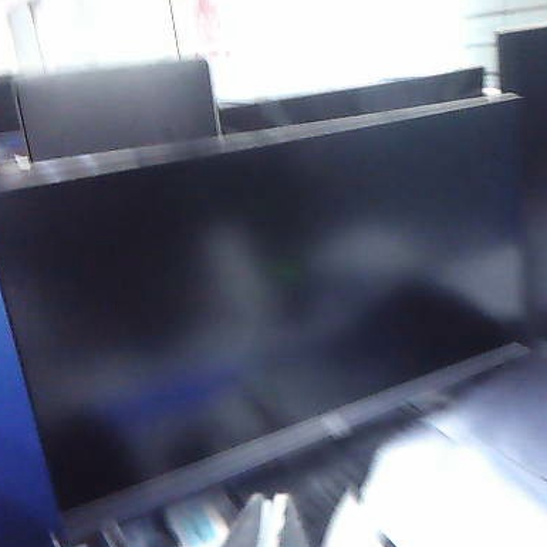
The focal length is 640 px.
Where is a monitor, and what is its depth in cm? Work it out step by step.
Position in the image: (93, 110)
Edge pixels: (23, 119), (212, 93)
Span in the image = sqrt((212 - 23)^2 + (119 - 93)^2) = 191 px
Actual span: about 27.5 cm
Depth = focal length * actual span / span in the image = 640 * 27.5 / 191 = 92.1 cm
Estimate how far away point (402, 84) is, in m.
1.02
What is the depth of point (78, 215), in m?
0.57
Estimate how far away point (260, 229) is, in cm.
66.0
